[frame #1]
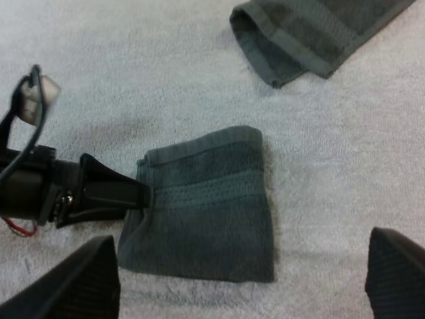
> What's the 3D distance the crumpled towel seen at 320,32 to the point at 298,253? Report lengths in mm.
About 249 mm
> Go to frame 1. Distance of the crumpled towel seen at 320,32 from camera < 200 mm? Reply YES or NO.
NO
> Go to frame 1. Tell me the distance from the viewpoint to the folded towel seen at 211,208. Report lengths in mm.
About 421 mm
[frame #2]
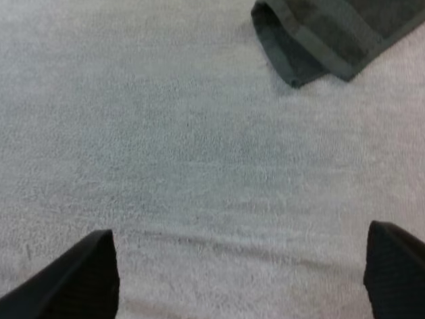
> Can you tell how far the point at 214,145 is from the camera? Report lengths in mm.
About 446 mm
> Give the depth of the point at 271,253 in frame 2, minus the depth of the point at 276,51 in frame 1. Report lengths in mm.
-103 mm
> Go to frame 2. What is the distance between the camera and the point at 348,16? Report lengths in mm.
About 458 mm
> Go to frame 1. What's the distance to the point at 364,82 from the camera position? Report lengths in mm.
About 440 mm
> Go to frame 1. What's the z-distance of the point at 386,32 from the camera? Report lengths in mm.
About 460 mm
